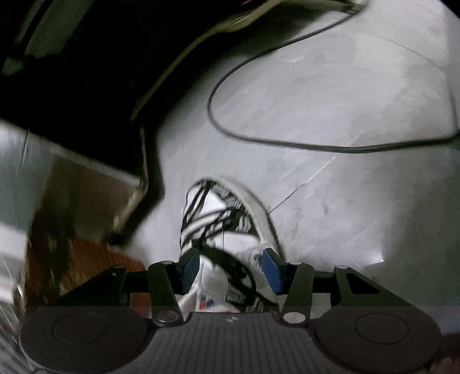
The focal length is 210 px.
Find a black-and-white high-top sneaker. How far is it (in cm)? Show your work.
Pixel: (224, 222)
Opposite edges: (180, 244), (276, 244)
Span in the image = 276 - 180 = 96 px
Physical span ~ 11.8 cm
Distance from the camera = focal length * physical span / span in the image = 210 * 11.8 / 96 = 25.8 cm
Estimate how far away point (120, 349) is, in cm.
3.8
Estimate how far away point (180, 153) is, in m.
0.479
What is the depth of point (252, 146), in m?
0.339
